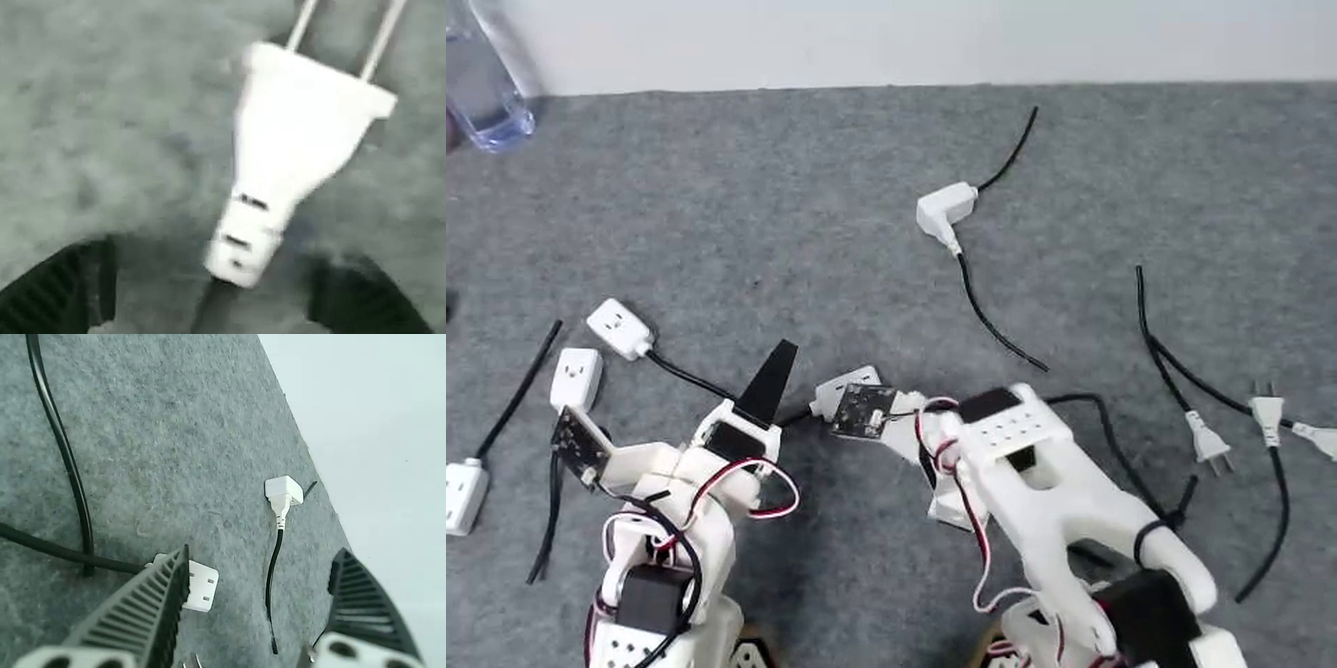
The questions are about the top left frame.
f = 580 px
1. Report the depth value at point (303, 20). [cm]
Its depth is about 9.9 cm.
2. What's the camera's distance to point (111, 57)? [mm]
The camera is 100 mm from point (111, 57).
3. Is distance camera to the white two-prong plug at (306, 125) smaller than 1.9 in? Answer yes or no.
No.
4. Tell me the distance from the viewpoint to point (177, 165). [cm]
Around 11.1 cm.
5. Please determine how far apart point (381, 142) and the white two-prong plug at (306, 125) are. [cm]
Straight line: 1.4 cm.
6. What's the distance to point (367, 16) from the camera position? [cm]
Looks like 10.0 cm.
